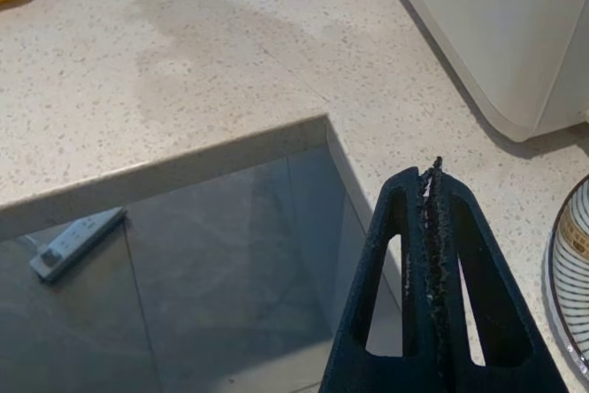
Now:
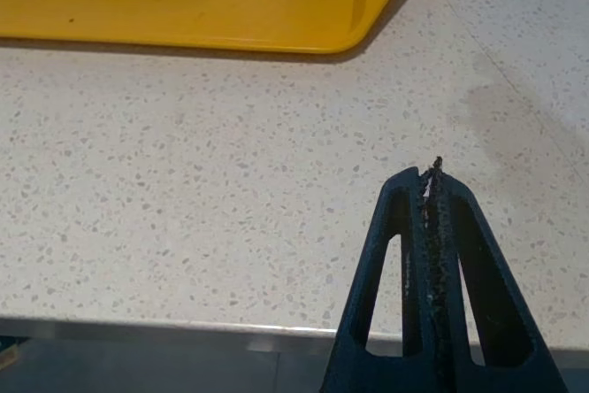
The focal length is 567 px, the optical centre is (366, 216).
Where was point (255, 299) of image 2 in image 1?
[4, 183]
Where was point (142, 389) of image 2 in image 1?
out of view
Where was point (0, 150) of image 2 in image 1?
out of view
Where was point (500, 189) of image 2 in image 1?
[177, 53]
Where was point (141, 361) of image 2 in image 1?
out of view
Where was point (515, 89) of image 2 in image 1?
out of view
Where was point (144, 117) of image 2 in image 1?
out of view
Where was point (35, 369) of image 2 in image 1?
out of view
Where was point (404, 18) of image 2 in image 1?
out of view
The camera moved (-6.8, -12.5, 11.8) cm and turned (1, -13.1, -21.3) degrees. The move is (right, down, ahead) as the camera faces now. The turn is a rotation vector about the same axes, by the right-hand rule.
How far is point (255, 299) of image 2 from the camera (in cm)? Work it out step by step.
Match in image 1: (4, 183)
Lens distortion: small
With the camera's turn undone = (4, 183) rotated by (-1, 13.1, 21.3) degrees = (194, 102)
Disparity in y = 102 - 299 = -197 px
Pixels from centre = 102 - 216 = -114 px
Depth = (focal length * move down - pixels from centre * move ahead) / disparity = (567 * (-12.5) - (-114) * 11.8) / (-197) = (-7087.5 - (-1345.2)) / (-197) = -5742.3 / (-197) = 29.1 cm
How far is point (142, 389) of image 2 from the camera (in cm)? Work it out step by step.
Match in image 1: out of view, so can't triangulate
Estimated depth ≈ 107.1 cm
